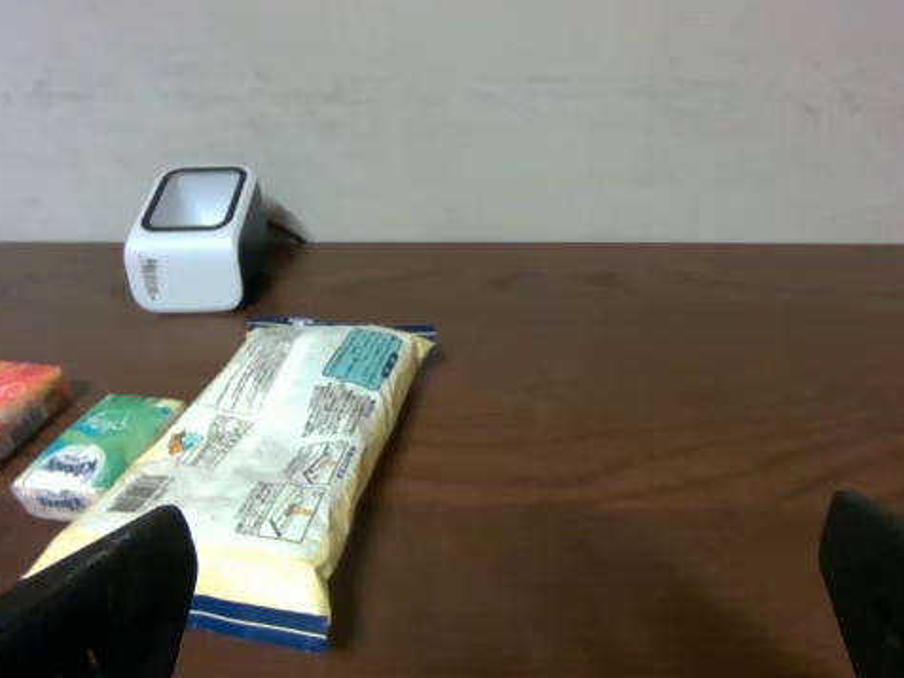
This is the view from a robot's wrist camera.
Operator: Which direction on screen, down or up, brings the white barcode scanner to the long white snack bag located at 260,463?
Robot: down
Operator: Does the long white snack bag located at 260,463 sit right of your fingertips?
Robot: no
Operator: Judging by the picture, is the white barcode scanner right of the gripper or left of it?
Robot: left
